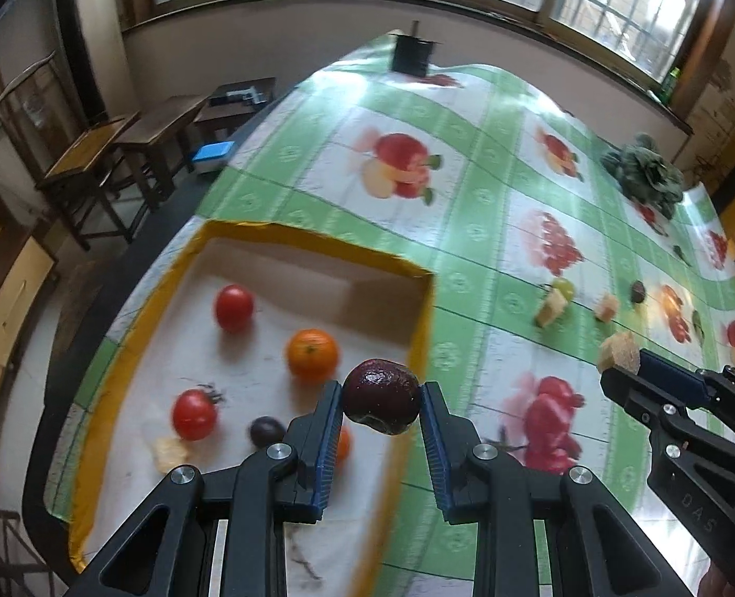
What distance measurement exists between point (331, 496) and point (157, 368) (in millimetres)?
155

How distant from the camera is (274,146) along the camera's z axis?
29.5cm

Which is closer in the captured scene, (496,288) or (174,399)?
(174,399)

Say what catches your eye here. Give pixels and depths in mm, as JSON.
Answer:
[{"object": "dark red plum", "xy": [381, 404], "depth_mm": 107}, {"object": "yellow-rimmed tray", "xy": [419, 340], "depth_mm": 201}]

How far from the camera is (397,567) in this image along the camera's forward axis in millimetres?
153

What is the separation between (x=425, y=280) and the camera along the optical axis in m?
0.22

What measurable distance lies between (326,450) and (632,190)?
58.4 centimetres

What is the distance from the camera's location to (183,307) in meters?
0.23

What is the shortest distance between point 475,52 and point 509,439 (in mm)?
1303

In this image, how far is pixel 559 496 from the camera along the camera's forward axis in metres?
0.06

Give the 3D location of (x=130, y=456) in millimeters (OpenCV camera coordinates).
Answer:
(-174, 111, 166)

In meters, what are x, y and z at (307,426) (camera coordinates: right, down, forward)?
(-0.018, 0.038, 0.091)

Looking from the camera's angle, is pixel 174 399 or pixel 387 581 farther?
pixel 174 399

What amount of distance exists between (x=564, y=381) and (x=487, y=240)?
15.2 centimetres

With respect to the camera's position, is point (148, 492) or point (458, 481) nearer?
point (458, 481)

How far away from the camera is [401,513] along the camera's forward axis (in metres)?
0.17

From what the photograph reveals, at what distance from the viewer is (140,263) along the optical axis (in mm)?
252

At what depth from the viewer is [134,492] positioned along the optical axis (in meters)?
0.15
